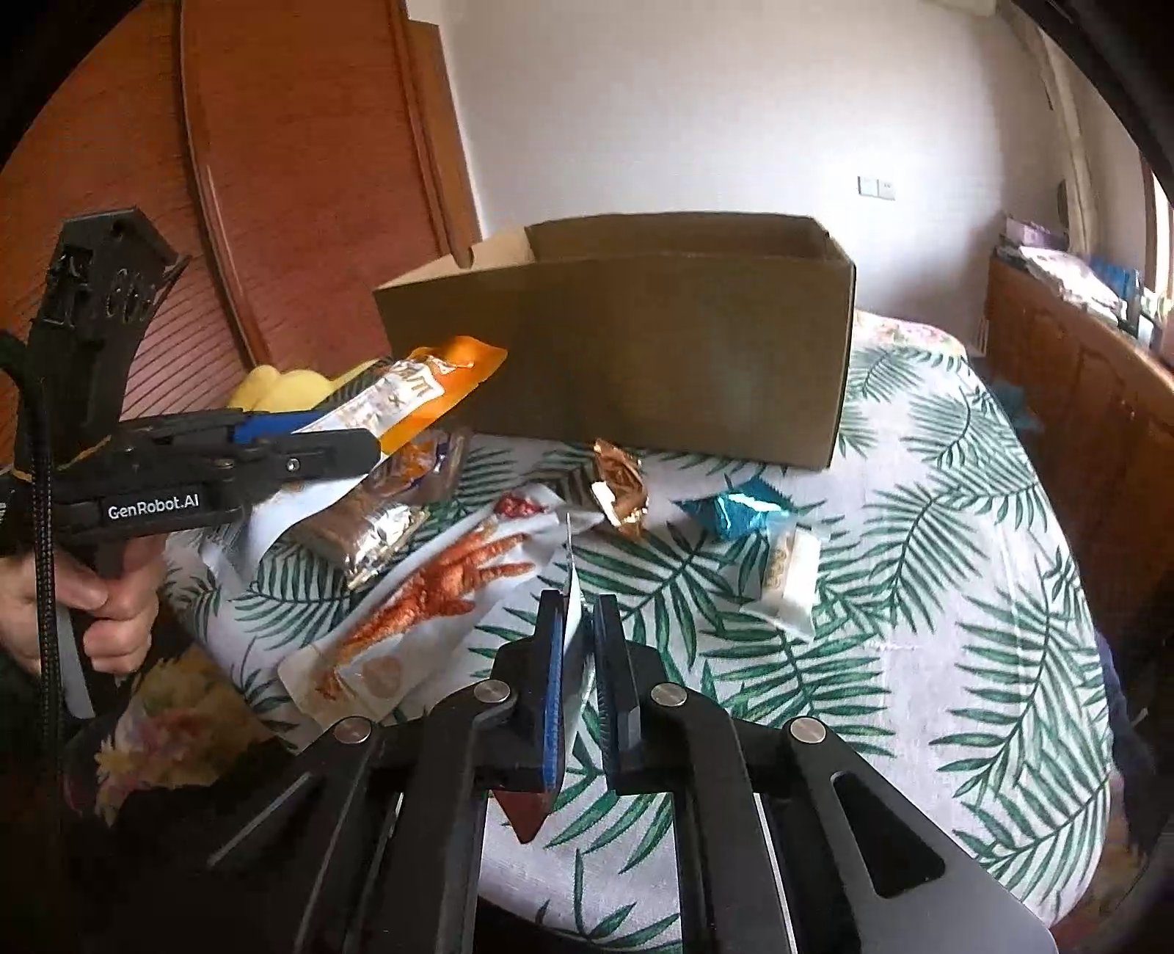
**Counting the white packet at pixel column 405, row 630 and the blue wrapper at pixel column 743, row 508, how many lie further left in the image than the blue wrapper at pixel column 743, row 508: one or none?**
One

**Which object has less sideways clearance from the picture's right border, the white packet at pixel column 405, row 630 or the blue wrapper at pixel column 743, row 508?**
The blue wrapper

